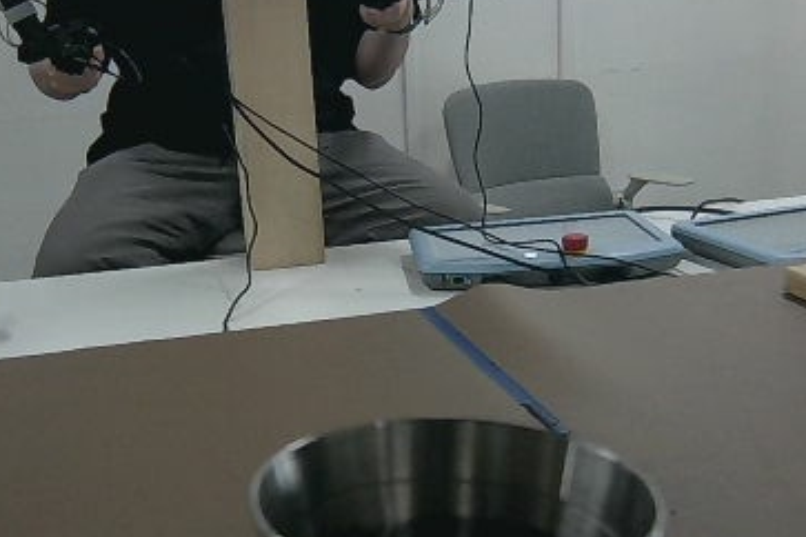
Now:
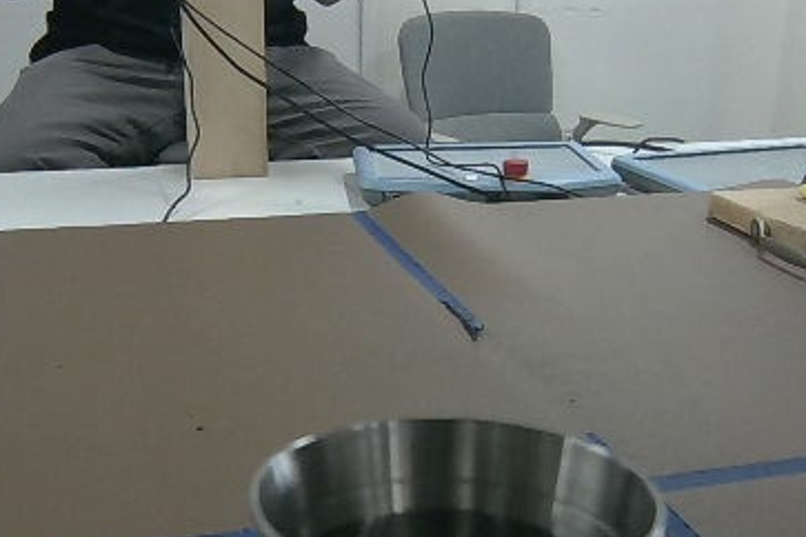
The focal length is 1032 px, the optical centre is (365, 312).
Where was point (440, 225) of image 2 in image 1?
[511, 318]
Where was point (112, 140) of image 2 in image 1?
[169, 236]
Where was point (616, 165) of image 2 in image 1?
[676, 232]
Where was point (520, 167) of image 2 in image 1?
[579, 242]
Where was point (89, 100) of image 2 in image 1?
[146, 198]
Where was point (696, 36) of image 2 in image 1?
[741, 89]
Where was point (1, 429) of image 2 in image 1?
out of view
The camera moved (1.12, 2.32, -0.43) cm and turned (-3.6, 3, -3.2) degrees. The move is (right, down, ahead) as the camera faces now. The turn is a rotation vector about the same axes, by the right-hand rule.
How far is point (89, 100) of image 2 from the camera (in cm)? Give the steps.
Same point in image 1: (146, 198)
Lens distortion: small
Without the rotation = (146, 198) rotated by (3.6, -3, 3.2) degrees = (95, 116)
Shift in y = 116 − 100 = 16 px
Pixels from centre = 116 − 312 = -196 px
Depth = (focal length × move down − pixels from centre × move ahead) ÷ shift = (1032 × 2.32 − (-196) × (-0.43)) ÷ 16 = (2394.24 − 84.28) ÷ 16 = 2309.96 ÷ 16 = 144.4 cm
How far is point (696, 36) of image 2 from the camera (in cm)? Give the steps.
Same point in image 1: (741, 89)
Lens distortion: small
Without the rotation = (741, 89) rotated by (3.6, -3, 3.2) degrees = (700, 45)
Shift in y = 45 − 36 = 9 px, too small to triangulate
Depth ≈ 288.3 cm
